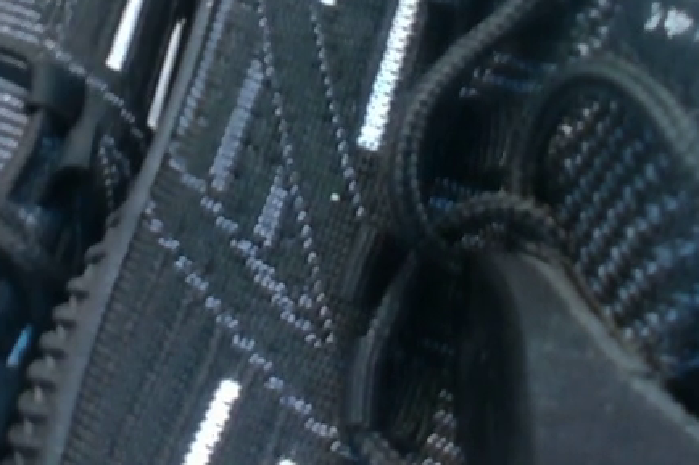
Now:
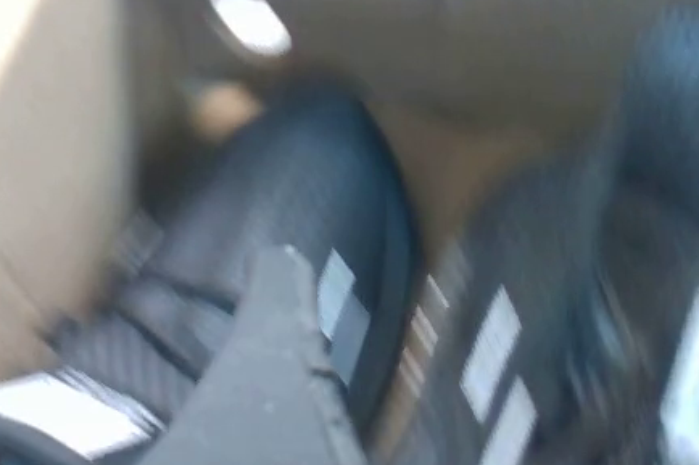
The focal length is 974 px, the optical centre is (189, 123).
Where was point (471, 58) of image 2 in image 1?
out of view
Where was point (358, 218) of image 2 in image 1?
out of view
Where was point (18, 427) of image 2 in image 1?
out of view
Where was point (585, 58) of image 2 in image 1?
out of view
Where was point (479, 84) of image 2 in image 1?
out of view
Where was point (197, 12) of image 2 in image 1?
out of view
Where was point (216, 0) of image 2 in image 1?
out of view
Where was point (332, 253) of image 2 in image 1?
out of view
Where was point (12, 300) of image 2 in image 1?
out of view
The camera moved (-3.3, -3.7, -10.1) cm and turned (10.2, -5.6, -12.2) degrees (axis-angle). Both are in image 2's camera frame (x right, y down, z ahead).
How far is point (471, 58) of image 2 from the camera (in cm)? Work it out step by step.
In image 1: out of view, so can't triangulate
Depth by eye ≈ 33.1 cm
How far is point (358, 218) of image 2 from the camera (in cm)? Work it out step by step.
In image 1: out of view, so can't triangulate
Depth by eye ≈ 31.3 cm
